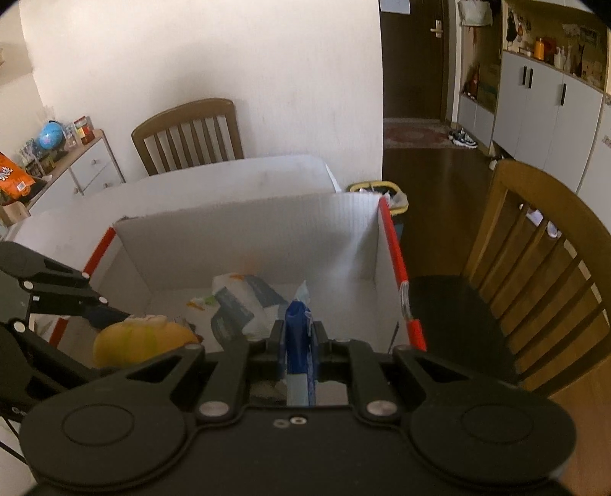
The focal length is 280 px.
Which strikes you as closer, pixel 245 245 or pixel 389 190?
pixel 245 245

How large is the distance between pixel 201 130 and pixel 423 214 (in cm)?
126.1

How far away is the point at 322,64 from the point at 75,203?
0.982 metres

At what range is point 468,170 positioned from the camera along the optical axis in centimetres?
182.2

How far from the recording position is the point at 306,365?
0.425 feet

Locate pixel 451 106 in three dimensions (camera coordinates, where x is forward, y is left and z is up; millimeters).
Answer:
(2199, -1504, 1521)

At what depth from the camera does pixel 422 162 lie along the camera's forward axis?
193.7cm

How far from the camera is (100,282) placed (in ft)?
0.763

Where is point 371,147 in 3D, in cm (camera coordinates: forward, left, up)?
(118.5, -32.7, 51.0)

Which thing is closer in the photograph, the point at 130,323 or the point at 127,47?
the point at 130,323

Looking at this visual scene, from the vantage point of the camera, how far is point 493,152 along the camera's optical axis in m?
1.837

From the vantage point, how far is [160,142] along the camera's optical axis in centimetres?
105.2

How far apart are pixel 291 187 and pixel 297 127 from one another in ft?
2.634

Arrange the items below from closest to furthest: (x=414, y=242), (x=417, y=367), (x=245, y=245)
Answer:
1. (x=417, y=367)
2. (x=245, y=245)
3. (x=414, y=242)

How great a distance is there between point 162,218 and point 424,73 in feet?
9.414

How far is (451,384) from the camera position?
0.061m

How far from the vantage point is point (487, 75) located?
5.104 feet

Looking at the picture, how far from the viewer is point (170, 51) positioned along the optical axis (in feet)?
2.702

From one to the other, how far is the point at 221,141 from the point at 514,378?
50.54 inches

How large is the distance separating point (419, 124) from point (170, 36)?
93.62 inches

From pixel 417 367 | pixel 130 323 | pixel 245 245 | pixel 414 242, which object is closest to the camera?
pixel 417 367

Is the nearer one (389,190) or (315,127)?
(315,127)

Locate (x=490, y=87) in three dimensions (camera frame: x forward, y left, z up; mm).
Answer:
(1577, -1547, 1398)
